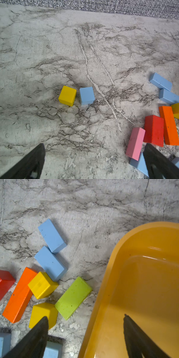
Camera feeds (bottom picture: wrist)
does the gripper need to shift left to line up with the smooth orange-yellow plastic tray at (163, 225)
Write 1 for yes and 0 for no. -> 0
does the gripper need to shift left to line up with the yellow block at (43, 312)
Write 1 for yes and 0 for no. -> 1
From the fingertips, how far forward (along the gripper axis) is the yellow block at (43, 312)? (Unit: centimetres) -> 4.1 cm more.
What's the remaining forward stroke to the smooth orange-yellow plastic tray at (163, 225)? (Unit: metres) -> Estimated 0.043 m.
